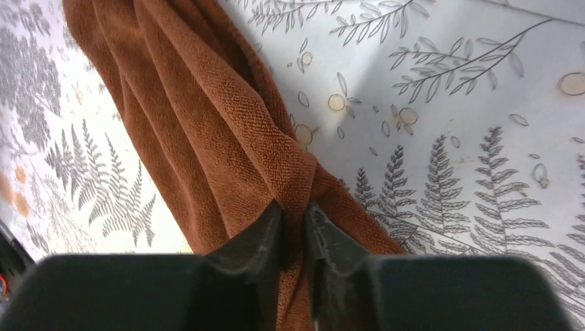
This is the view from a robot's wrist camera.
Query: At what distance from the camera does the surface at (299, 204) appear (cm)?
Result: 13.1 cm.
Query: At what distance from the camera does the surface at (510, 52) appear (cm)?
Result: 11.1 cm.
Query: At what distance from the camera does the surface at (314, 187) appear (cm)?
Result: 14.3 cm.
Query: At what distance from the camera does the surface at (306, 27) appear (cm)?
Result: 14.5 cm.
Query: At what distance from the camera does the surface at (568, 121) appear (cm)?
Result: 10.8 cm.
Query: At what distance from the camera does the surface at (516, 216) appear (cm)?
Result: 12.1 cm.
